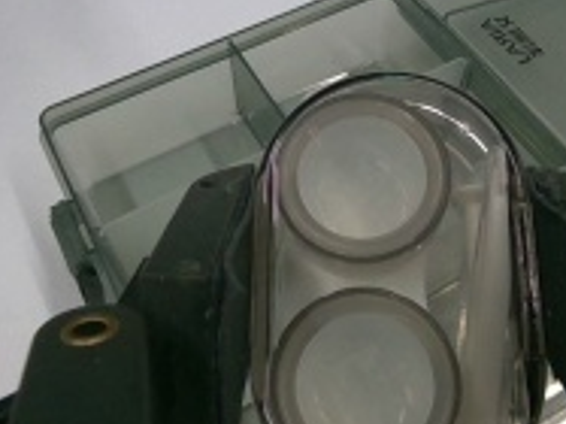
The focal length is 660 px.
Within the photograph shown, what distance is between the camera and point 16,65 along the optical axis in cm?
26.9

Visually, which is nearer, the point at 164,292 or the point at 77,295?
the point at 164,292

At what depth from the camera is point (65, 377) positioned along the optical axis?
0.063m

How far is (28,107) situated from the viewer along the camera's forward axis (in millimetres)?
257

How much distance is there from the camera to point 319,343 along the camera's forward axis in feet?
0.259

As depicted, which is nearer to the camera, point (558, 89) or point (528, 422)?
point (528, 422)

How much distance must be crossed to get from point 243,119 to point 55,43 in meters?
0.091

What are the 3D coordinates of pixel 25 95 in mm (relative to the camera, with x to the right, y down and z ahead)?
(-99, -45, 260)

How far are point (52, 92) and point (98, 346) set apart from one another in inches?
8.48

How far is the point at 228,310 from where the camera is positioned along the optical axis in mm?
76

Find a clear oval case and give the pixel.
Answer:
(388, 295)

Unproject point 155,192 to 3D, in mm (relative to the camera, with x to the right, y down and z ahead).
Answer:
(-44, -7, 235)

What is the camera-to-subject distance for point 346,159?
0.084 metres

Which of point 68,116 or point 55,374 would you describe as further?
point 68,116

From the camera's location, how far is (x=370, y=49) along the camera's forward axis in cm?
25.3

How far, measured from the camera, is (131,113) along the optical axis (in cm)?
21.7

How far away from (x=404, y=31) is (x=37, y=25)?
6.06 inches

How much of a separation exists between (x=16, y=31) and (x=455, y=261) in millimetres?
252
